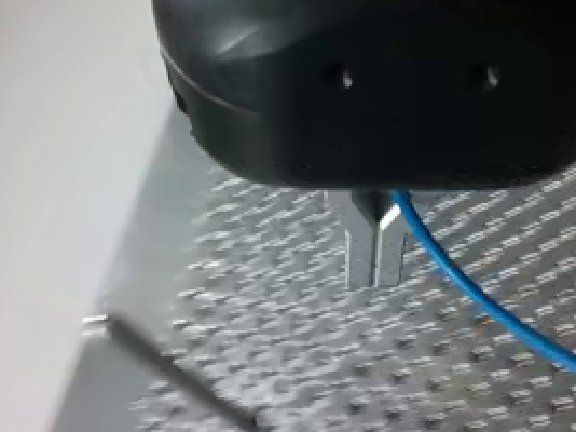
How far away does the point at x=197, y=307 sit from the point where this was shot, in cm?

39.7 cm.

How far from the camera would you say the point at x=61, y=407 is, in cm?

38.7 cm.

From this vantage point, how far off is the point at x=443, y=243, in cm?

38.1 cm.

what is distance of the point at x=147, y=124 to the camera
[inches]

19.0 in.

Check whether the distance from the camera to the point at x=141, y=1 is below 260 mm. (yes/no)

No.

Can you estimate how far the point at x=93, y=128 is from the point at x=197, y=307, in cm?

17.6 cm.

